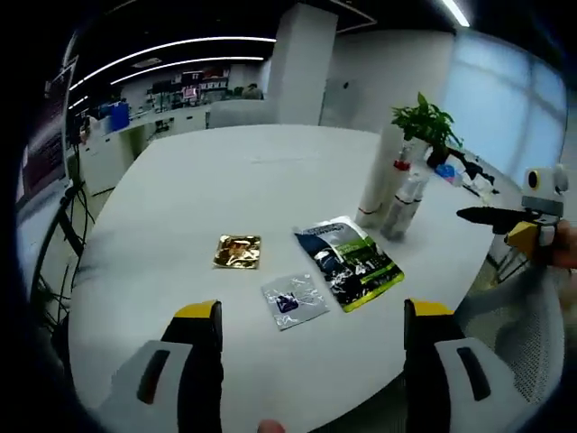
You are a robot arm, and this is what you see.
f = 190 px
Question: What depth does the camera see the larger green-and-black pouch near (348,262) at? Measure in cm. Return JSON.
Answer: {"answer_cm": 26.7}

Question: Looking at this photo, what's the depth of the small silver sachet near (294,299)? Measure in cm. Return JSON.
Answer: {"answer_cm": 21.5}

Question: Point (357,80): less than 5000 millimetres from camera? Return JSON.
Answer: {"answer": true}

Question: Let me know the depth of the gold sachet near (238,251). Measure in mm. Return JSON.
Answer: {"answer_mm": 261}

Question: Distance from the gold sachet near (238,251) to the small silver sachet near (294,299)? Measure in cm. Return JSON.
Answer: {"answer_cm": 10.8}

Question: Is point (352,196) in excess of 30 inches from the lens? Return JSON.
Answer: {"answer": false}

